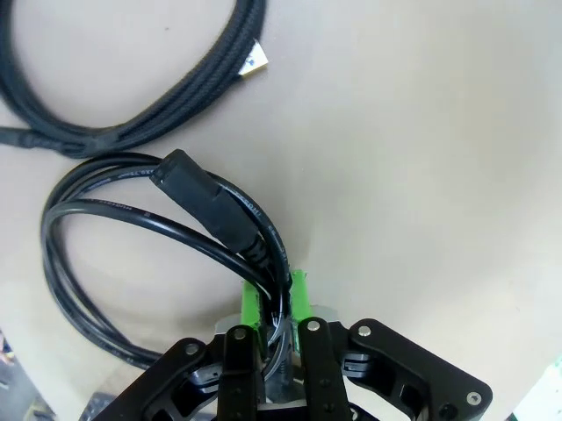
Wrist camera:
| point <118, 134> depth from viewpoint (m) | 0.129 |
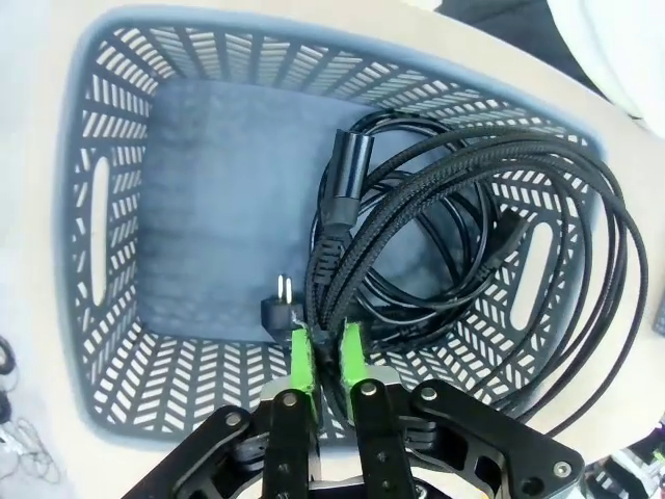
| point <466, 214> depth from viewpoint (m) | 0.300 |
